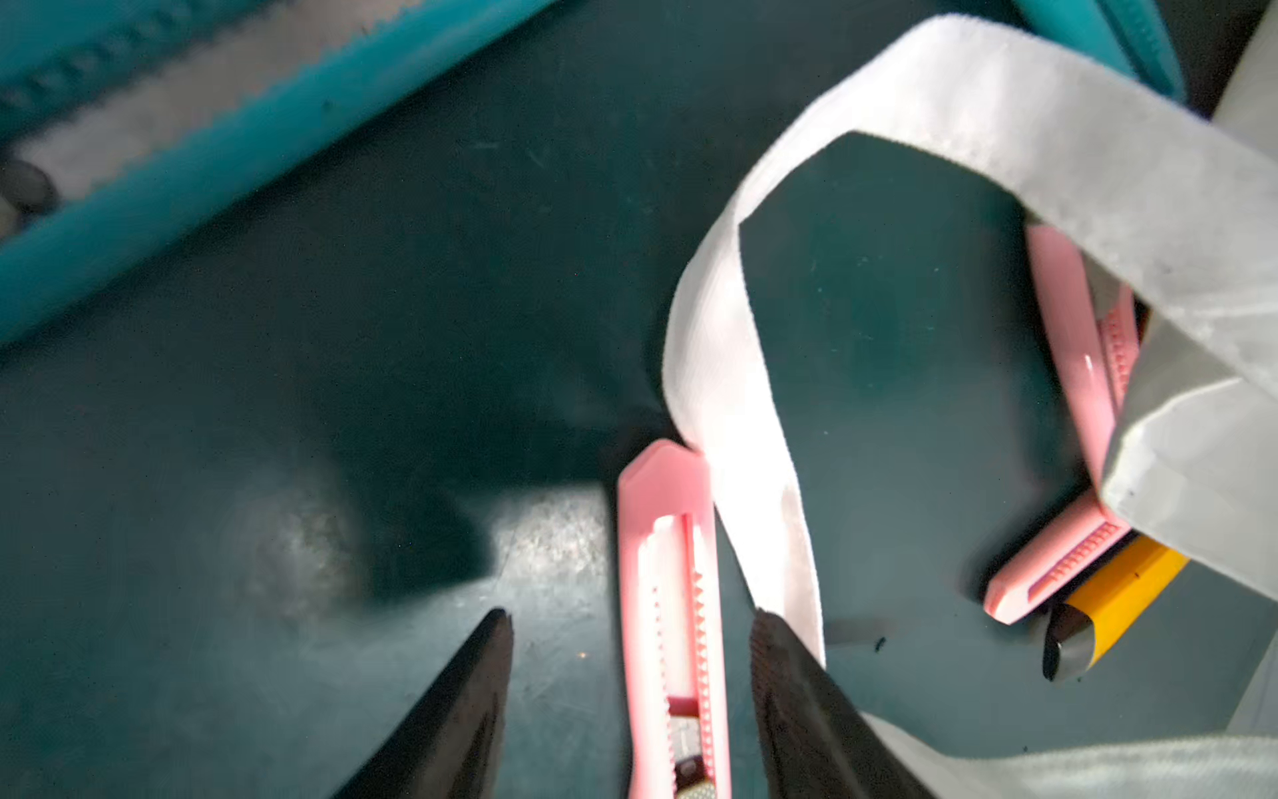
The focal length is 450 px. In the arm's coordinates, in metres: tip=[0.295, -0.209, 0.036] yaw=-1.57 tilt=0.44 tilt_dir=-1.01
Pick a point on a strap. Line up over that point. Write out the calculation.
Strap: pixel (733, 387)
Going straight down, the gripper lands at: (600, 571)
Gap right in the image: about 0.034 m
Gap up in the image: about 0.046 m
Image right, in the arm's axes = (cos(yaw), sin(yaw)) = (cos(-1.57), sin(-1.57)) = (0.001, -1.000)
Image up, in the arm's axes = (-sin(yaw), cos(yaw)) = (1.000, 0.001)
Move = gap right * image right + gap up * image up = 0.034 * (0.001, -1.000) + 0.046 * (1.000, 0.001) = (0.046, -0.034) m
Goal = tip + move = (0.295, -0.209) + (0.046, -0.034) = (0.341, -0.243) m
Length of the move = sqrt(0.046^2 + (-0.034)^2) = 0.057 m
Lined up before the move (within 0.02 m)? 0.057 >= 0.02, so no
